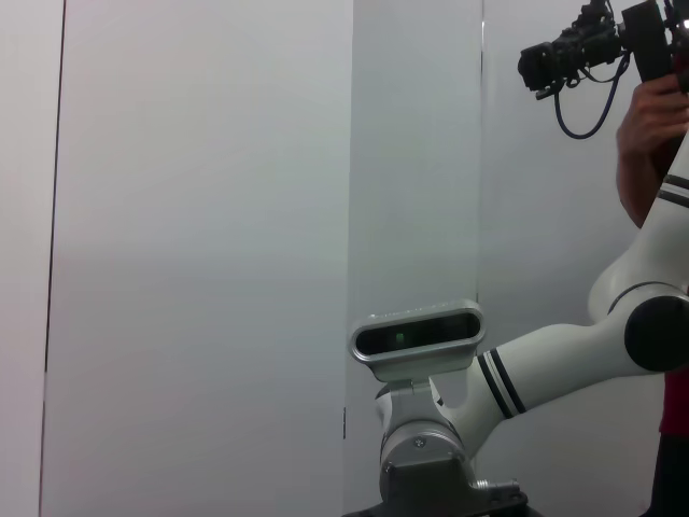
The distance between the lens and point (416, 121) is 95.5 cm.
